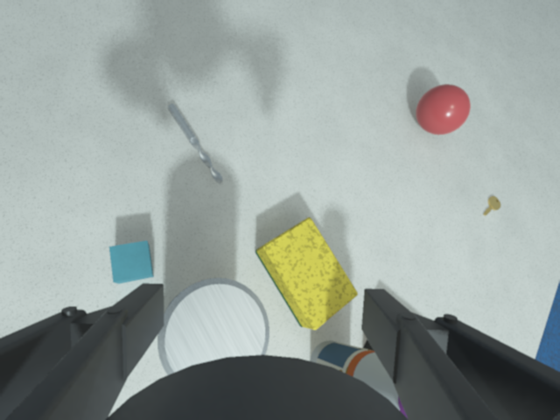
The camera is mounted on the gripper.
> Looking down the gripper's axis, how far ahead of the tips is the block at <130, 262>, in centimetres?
Approx. 12.2 centimetres.
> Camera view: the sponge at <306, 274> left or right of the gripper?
Right.
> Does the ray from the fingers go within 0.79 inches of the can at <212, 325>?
Nope.
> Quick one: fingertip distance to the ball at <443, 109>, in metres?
Approx. 0.380 metres.
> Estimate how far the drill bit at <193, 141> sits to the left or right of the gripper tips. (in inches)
3.1 inches to the left.
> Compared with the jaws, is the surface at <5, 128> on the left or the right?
Left.
